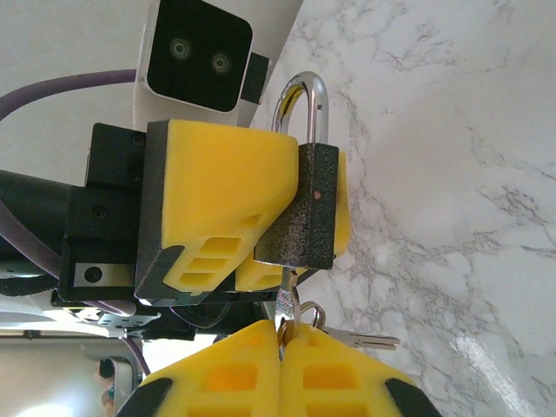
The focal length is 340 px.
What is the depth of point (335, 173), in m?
0.08
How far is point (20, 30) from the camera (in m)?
0.45
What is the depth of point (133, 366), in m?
1.68
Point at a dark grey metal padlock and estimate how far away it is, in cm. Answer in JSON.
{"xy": [298, 241], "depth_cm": 7.6}
